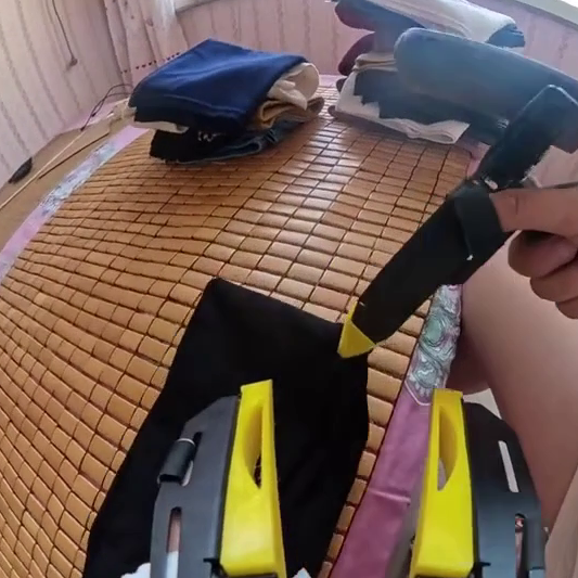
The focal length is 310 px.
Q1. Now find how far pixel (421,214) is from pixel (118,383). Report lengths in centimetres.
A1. roughly 52.9 centimetres

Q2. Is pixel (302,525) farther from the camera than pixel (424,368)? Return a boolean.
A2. false

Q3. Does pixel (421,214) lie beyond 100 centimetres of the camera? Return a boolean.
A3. false

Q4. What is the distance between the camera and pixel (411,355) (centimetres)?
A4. roughly 35.1 centimetres

